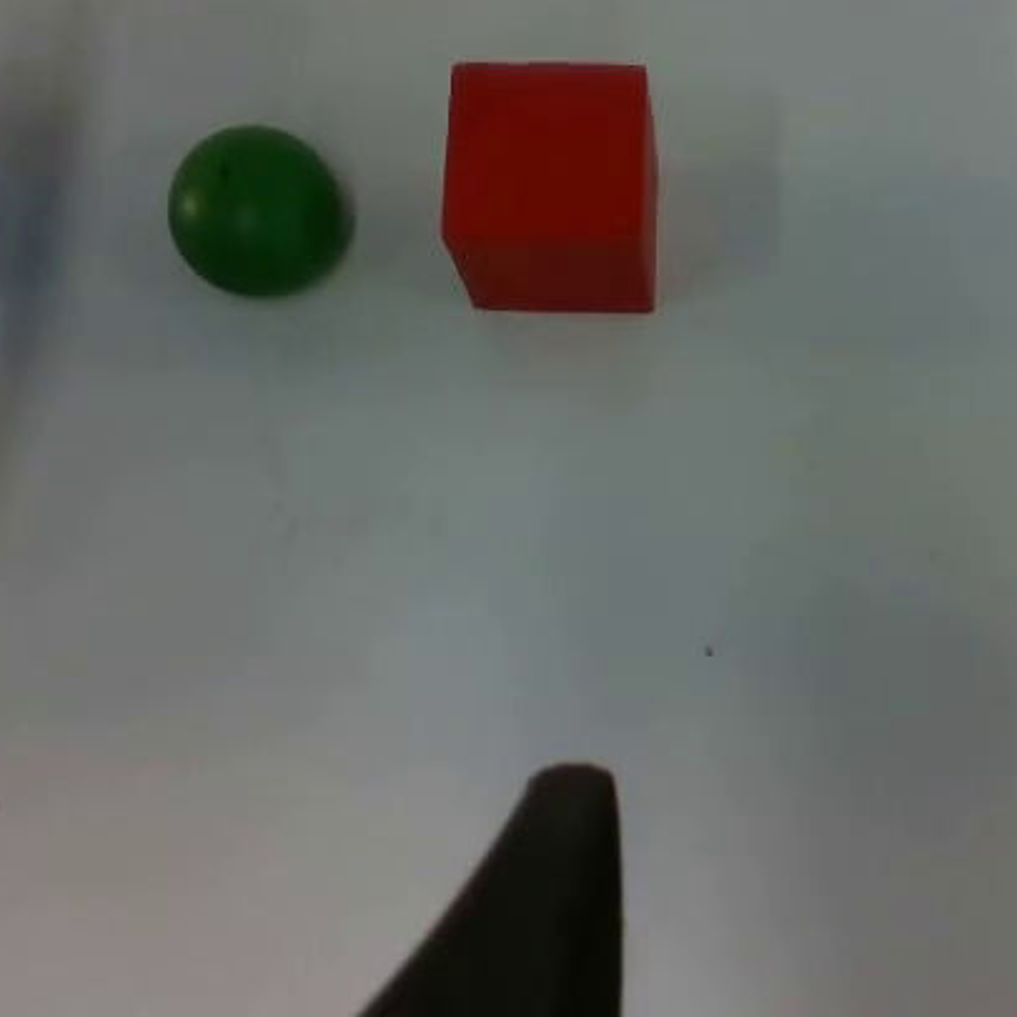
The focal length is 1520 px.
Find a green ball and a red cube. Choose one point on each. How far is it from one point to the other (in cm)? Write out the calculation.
Green ball: pixel (256, 204), depth ~ 38.1 cm
Red cube: pixel (552, 141), depth ~ 36.4 cm
Gap in the image plane ~ 7.6 cm
Depth gap = 38.1 - 36.4 = 1.7 cm
Distance = sqrt(gap in the image plane**2 + depth gap**2) = sqrt(7.6**2 + 1.7**2) = 7.8 cm
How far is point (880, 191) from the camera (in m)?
0.42
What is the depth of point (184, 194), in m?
0.38
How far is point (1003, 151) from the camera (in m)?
0.42
